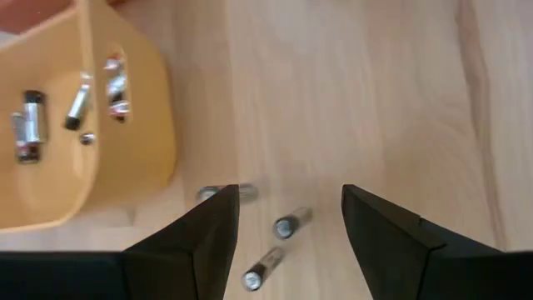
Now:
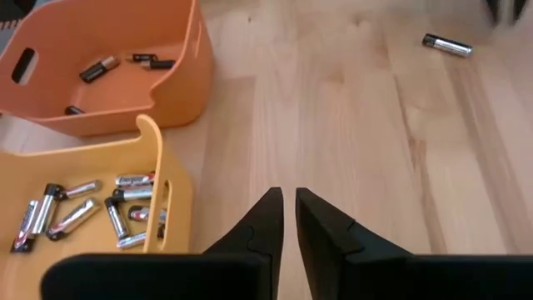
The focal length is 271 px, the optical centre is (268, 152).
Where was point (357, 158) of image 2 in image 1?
out of view
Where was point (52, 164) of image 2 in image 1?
[16, 67]
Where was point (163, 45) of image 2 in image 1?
out of view
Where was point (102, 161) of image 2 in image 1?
[64, 52]
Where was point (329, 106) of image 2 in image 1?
out of view
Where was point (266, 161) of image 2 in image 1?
[245, 15]
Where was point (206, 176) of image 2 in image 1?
[181, 49]
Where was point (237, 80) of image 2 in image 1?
out of view
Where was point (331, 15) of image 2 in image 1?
out of view
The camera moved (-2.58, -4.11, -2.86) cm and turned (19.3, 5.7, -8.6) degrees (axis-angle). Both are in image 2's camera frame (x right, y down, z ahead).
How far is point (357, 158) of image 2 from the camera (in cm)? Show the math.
Match in image 1: out of view, so can't triangulate
Depth ~ 23.1 cm
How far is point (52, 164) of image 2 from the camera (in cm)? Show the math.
Match in image 1: (16, 67)
Lens distortion: small
Corrected for the turn = (16, 67) rotated by (-19.3, -5.7, 8.6) degrees = (-8, 118)
Parallax in x = -8 - 52 = -60 px
Pixels from centre = -8 - 268 = -276 px
Depth = (focal length * move right - pixels from centre * move ahead) / parallax = (271 * (-2.58) - (-276) * (-2.86)) / (-60) = (-699.18 - 789.36) / (-60) = -1488.54 / (-60) = 24.8 cm
